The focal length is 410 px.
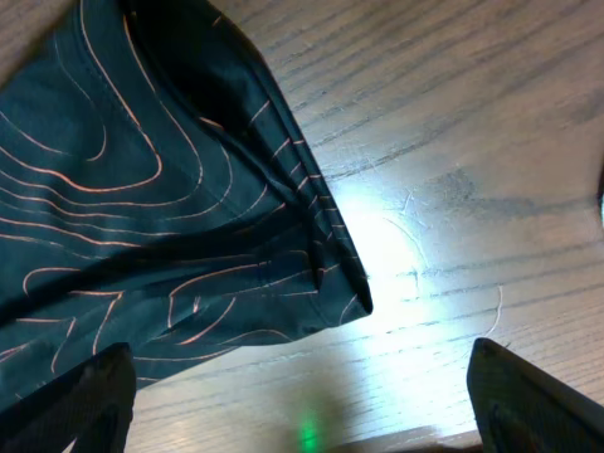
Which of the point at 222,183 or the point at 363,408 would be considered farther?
the point at 363,408

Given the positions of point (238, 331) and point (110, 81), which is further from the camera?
point (238, 331)

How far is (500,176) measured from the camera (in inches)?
6.28

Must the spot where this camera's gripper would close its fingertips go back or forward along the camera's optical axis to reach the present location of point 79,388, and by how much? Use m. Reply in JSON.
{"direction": "back", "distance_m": 0.021}

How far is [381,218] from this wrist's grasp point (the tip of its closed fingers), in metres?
0.091

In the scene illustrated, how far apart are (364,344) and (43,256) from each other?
15.6cm

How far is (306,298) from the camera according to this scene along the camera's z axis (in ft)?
0.568

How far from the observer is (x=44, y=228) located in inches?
6.51

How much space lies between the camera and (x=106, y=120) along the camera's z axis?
0.142 meters

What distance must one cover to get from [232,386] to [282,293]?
0.091 metres

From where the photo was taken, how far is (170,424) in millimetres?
252

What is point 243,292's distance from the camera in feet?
0.573

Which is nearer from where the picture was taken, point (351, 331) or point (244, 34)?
point (244, 34)

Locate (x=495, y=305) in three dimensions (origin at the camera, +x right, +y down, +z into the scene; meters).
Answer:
(0.093, 0.038, 0.196)

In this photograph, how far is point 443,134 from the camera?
150 millimetres

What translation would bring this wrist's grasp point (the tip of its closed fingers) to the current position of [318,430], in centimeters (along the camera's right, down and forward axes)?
(1.2, 9.3, 15.9)

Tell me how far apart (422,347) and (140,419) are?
175 mm

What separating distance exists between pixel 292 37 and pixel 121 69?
2.26 inches

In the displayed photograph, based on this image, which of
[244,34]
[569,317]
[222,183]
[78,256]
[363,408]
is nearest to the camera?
[244,34]

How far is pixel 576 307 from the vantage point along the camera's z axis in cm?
19.7

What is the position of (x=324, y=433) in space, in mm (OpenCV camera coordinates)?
(14, 130, 256)

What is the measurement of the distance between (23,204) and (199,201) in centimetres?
7.1

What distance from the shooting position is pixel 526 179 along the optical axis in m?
0.160

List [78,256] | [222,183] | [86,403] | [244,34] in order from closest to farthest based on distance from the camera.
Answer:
[86,403] < [244,34] < [222,183] < [78,256]

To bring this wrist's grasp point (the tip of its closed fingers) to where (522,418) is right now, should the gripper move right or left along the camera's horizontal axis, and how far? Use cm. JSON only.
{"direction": "right", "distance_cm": 3.8}

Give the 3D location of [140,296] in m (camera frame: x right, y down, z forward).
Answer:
(-0.071, 0.031, 0.179)

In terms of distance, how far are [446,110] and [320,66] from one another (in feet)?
0.156
